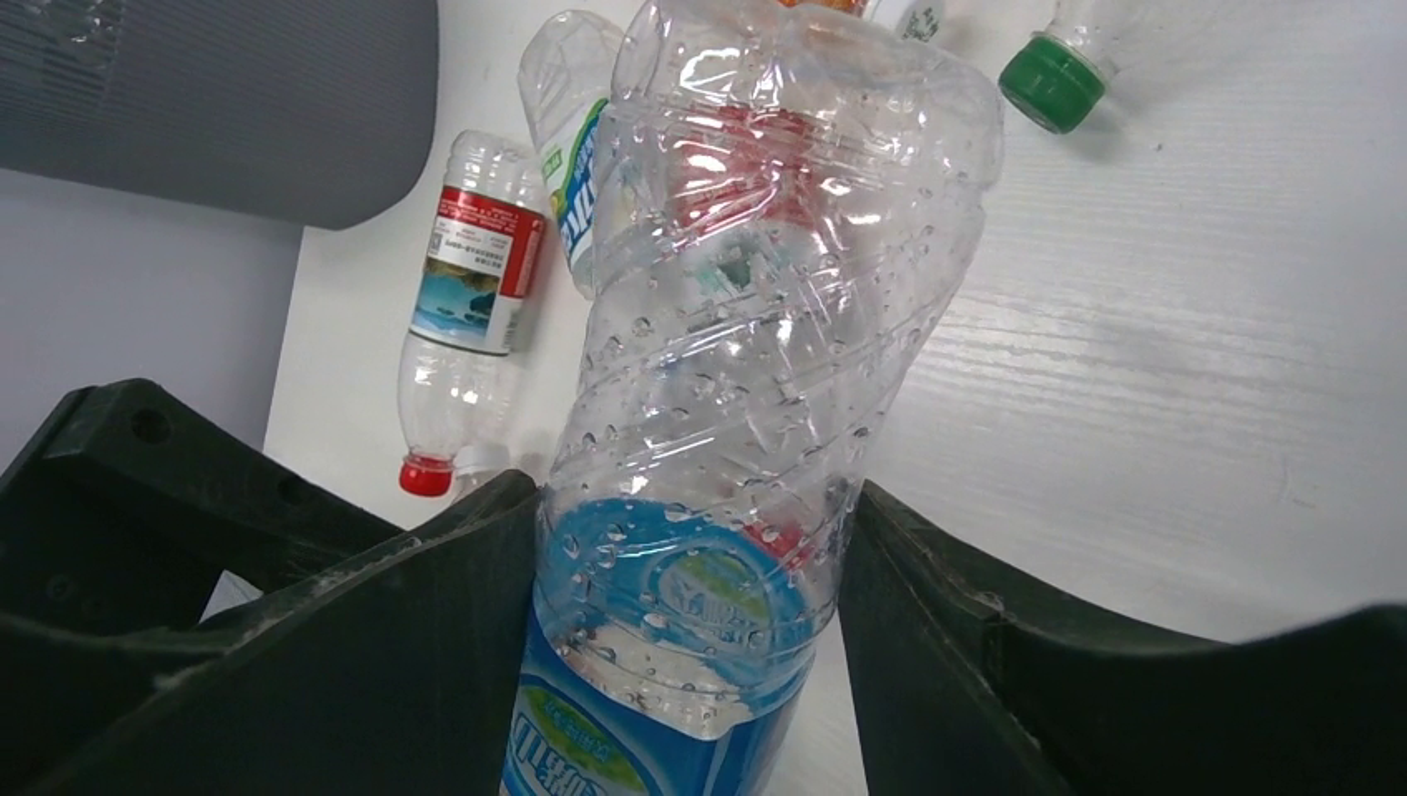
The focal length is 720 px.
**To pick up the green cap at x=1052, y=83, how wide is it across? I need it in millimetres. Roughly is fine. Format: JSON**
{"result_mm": 31}

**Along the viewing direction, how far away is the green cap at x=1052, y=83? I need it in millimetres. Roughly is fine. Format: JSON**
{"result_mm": 236}

